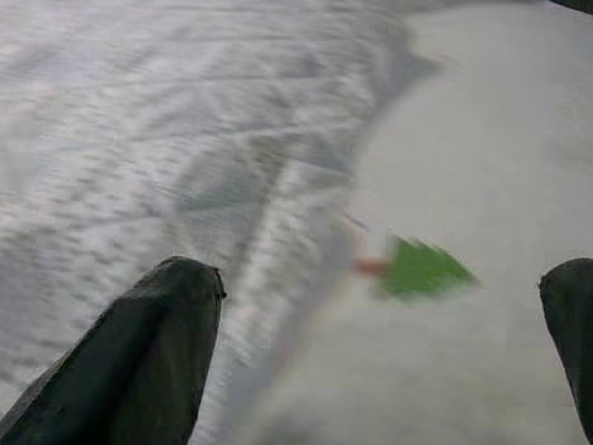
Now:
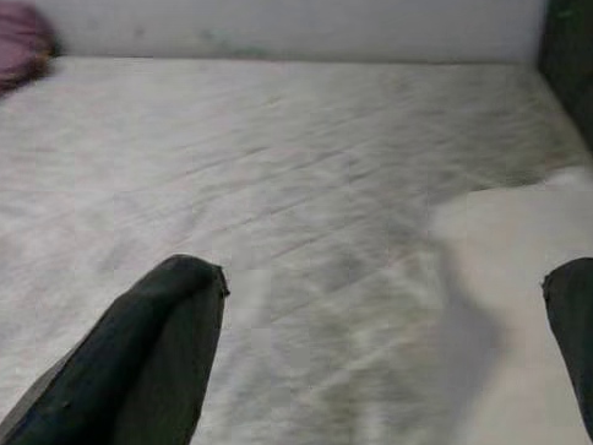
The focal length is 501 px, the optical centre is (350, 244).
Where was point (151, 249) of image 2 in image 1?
[113, 0]
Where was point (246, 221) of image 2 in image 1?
[219, 8]
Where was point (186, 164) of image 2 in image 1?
out of view
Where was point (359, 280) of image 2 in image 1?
[316, 77]
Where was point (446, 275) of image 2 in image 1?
[399, 50]
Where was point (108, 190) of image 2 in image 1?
out of view
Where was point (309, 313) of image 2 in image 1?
[258, 84]
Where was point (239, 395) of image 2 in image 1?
[169, 118]
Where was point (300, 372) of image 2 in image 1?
[235, 119]
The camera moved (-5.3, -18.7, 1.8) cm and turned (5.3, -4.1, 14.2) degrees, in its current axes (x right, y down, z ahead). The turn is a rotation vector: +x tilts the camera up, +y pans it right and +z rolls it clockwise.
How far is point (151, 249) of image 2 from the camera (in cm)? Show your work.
In image 1: (113, 0)
Lens distortion: small
Without the rotation = (113, 0) rotated by (-5.3, 4.1, -14.2) degrees = (119, 117)
Disparity in y = 117 − 249 = -132 px
Pixels from centre = 117 − 244 = -127 px
Depth = (focal length × move down − pixels from centre × move ahead) ÷ disparity = (501 × (-18.7) − (-127) × 1.8) ÷ (-132) = (-9368.7 − (-228.6)) ÷ (-132) = -9140.1 ÷ (-132) = 69.2 cm
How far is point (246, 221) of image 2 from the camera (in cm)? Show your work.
In image 1: (219, 8)
Lens distortion: small
Without the rotation = (219, 8) rotated by (-5.3, 4.1, -14.2) degrees = (215, 98)
Disparity in y = 98 − 221 = -123 px
Pixels from centre = 98 − 244 = -146 px
Depth = (focal length × move down − pixels from centre × move ahead) ÷ disparity = (501 × (-18.7) − (-146) × 1.8) ÷ (-123) = (-9368.7 − (-262.8)) ÷ (-123) = -9105.9 ÷ (-123) = 74.0 cm
